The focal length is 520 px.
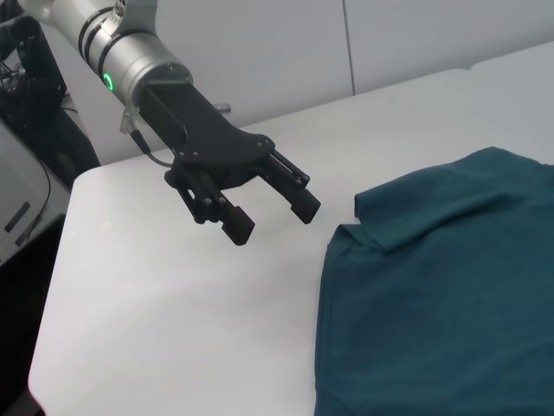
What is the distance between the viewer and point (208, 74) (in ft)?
2.352

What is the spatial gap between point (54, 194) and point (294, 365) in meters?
1.424

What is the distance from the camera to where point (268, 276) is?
47.6cm

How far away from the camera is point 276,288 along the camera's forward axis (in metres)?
0.460

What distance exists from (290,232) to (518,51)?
1.660ft

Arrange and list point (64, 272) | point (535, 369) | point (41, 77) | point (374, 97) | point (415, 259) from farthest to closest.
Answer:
point (41, 77)
point (374, 97)
point (64, 272)
point (415, 259)
point (535, 369)

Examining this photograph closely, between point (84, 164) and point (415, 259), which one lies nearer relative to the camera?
point (415, 259)

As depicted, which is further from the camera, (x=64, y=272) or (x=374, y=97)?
(x=374, y=97)

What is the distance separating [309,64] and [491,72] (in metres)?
0.259

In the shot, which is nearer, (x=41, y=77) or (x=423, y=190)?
(x=423, y=190)

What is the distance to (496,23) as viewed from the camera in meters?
0.782

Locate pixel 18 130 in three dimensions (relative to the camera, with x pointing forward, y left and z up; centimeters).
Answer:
(150.5, 75.1, 22.4)

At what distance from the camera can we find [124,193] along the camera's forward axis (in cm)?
67.3

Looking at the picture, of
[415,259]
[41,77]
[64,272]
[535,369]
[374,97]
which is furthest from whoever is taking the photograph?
[41,77]

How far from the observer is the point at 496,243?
0.442m

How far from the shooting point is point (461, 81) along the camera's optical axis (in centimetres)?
74.4

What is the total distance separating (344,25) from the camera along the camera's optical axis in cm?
71.6

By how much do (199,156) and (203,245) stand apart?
0.708ft

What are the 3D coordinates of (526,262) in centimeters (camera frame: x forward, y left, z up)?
(42.1, -19.4, -4.2)

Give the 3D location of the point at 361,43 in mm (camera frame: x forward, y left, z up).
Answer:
(740, -110, 232)

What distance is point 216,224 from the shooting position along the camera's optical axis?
56.7 centimetres

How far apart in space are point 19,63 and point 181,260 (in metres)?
1.147

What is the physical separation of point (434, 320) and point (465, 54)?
538 millimetres
